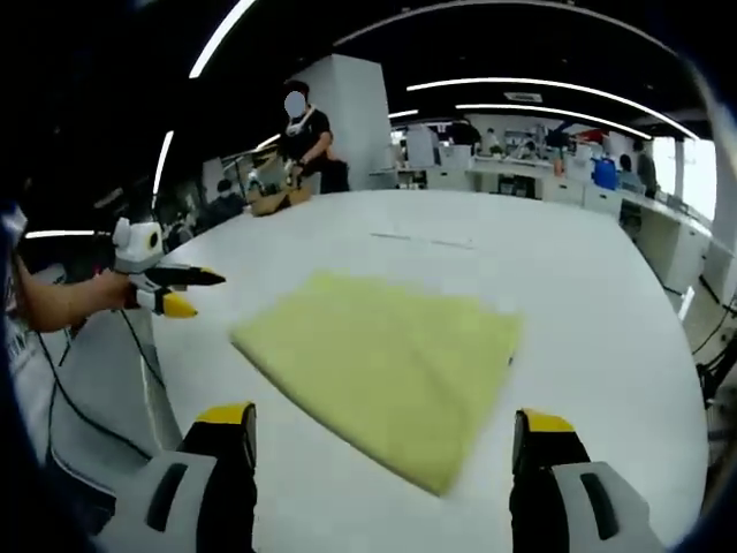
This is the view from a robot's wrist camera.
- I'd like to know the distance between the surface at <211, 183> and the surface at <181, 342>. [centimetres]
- 568.2 centimetres
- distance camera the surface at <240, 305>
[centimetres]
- 40.1 centimetres
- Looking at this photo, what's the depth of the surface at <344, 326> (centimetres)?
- 30.0 centimetres
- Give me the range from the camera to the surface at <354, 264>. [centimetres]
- 48.1 centimetres
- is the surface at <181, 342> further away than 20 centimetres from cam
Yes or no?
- yes
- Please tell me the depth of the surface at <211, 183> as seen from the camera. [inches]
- 160.4 inches
